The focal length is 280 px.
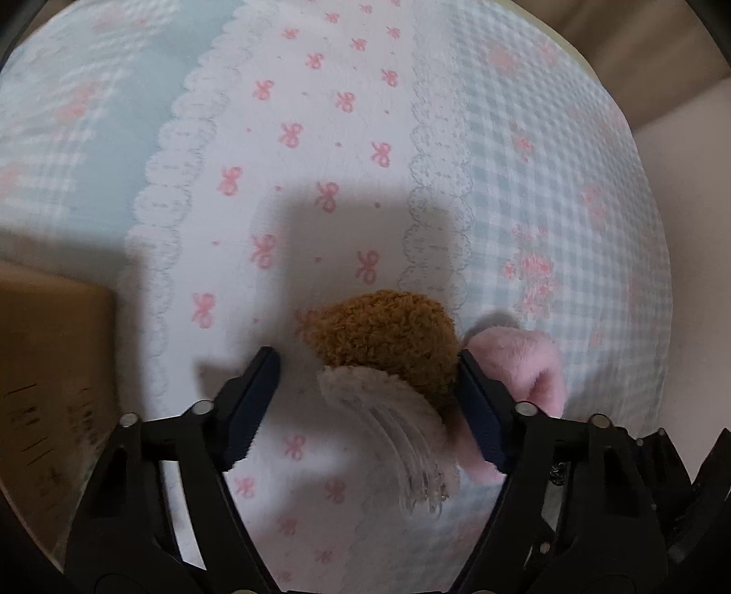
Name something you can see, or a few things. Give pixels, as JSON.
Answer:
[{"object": "cardboard box", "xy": [50, 366]}]

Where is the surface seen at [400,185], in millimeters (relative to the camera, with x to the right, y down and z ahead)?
(18, -51, 140)

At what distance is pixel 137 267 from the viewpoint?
0.11m

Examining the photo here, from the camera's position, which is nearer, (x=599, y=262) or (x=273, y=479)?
(x=273, y=479)

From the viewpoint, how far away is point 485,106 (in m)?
0.16

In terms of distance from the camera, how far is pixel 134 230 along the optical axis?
107mm

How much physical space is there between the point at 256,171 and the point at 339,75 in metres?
0.08

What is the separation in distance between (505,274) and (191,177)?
0.590 feet

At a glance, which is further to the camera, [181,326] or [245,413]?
[181,326]

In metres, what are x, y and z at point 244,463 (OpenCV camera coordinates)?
(-0.062, 0.092, 0.113)

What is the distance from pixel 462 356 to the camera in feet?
0.34

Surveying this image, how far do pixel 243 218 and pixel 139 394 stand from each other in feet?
0.36

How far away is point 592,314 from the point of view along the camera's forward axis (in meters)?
0.17

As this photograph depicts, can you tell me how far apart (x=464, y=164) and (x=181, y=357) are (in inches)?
7.30

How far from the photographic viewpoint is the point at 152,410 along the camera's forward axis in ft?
0.34

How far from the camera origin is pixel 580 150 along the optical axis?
0.18 meters

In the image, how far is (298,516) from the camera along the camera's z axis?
0.12 m

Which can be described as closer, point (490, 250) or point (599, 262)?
point (490, 250)
